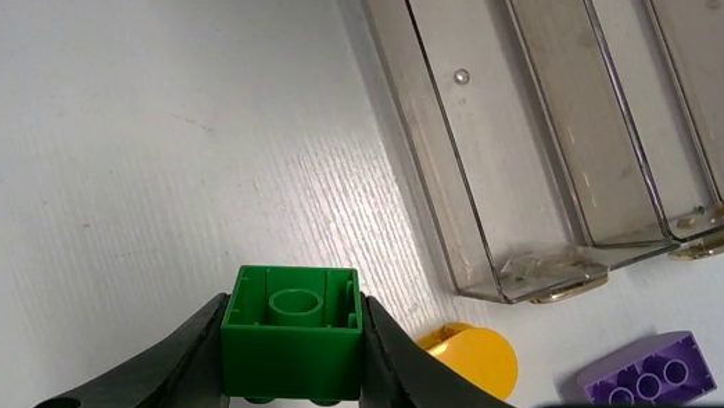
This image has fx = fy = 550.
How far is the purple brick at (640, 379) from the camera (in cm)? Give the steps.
Real size ≈ 6.2 cm
Opposite edges: (587, 399), (703, 357)
Apparent size = √((703 − 587)² + (399 − 357)²) = 123 px
Distance = focal length × real size / apparent size = 550 × 6.2 / 123 = 27.7 cm
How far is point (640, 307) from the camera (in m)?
0.291
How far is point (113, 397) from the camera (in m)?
0.078
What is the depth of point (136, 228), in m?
0.275
